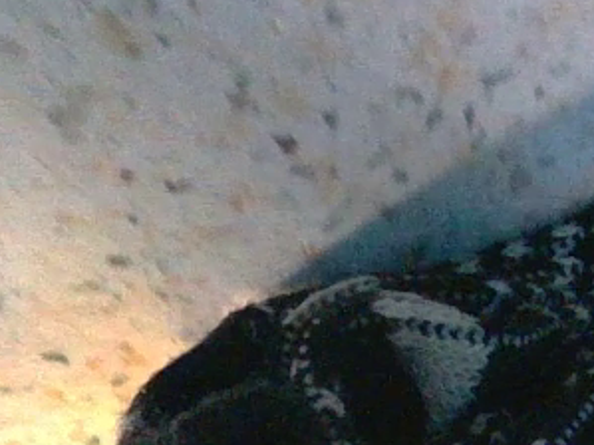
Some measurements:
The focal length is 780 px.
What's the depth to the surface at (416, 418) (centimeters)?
~7.2 cm.

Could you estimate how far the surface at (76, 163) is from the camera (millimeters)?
~73 mm.

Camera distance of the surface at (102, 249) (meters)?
~0.080 m.

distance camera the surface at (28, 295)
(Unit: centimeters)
~8.2 cm.

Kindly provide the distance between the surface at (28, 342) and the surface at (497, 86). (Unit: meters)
~0.057 m.

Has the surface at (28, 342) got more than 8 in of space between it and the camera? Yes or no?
No.

